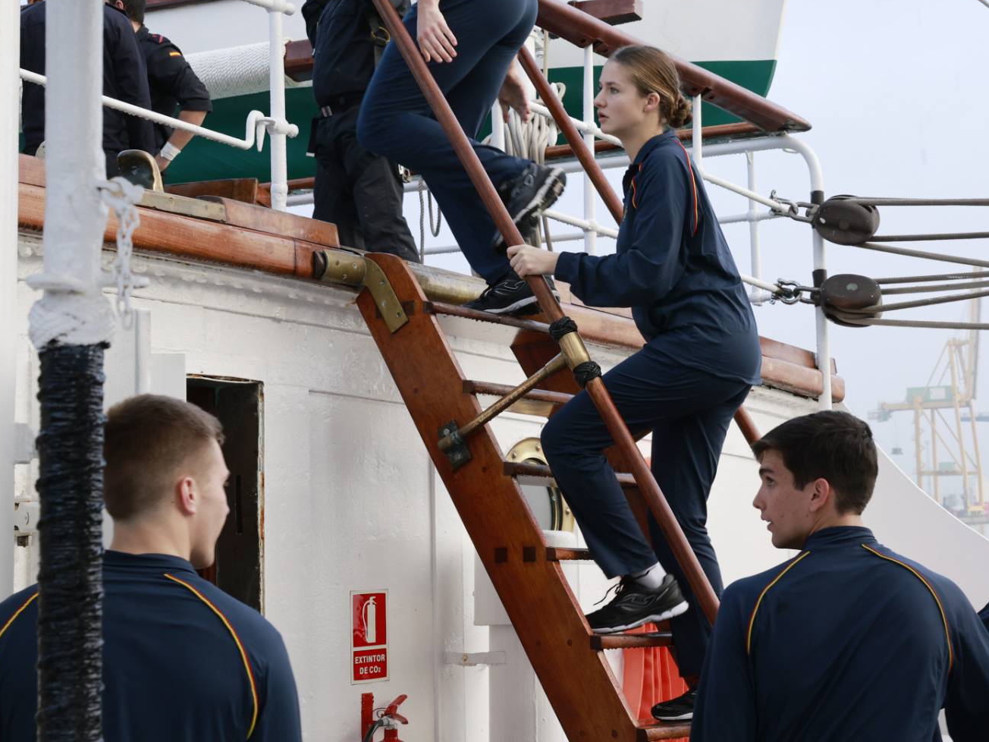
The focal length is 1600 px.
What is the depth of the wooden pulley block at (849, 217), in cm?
672.3
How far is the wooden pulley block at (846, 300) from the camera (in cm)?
666.0
